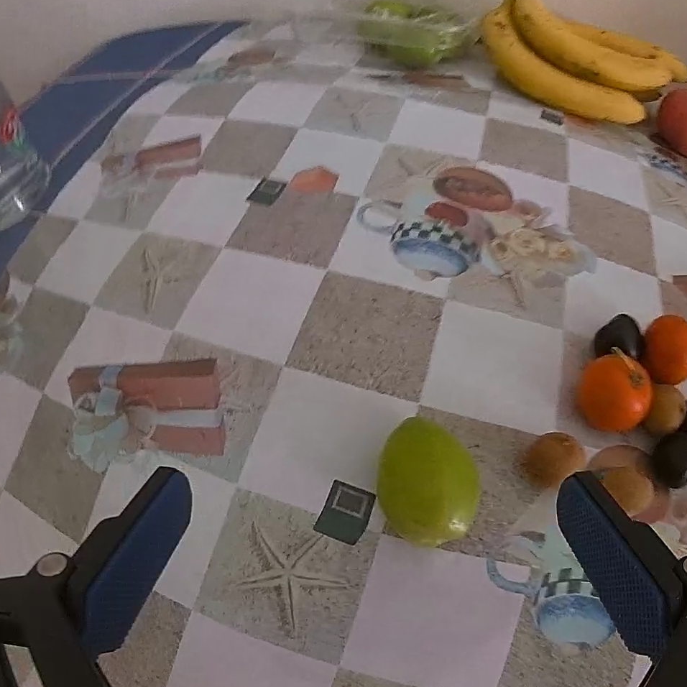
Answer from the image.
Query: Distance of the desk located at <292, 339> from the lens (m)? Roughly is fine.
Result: around 0.22 meters
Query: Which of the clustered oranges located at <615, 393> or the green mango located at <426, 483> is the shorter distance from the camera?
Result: the green mango
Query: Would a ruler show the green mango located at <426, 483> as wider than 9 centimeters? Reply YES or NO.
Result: NO
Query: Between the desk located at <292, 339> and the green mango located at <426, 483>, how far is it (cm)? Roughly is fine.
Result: around 10 centimeters
